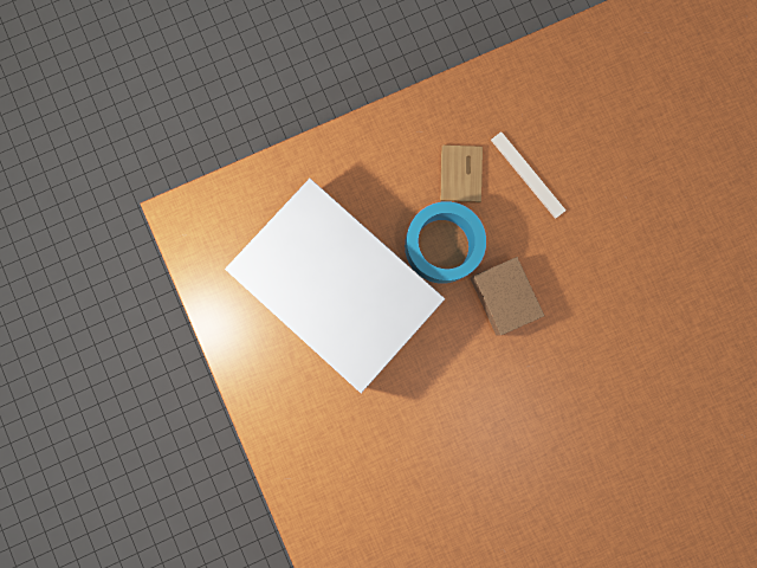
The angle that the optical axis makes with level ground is 85 degrees.
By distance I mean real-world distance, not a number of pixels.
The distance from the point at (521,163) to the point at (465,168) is 8.1 centimetres.
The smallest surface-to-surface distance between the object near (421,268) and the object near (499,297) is 0.6 centimetres.
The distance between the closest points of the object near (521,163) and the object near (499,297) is 8.7 centimetres.
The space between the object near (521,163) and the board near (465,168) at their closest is 1.8 centimetres.
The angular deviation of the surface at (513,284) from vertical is 90 degrees.
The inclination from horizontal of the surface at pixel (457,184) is 0 degrees.
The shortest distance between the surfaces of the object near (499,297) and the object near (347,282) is 5.4 centimetres.
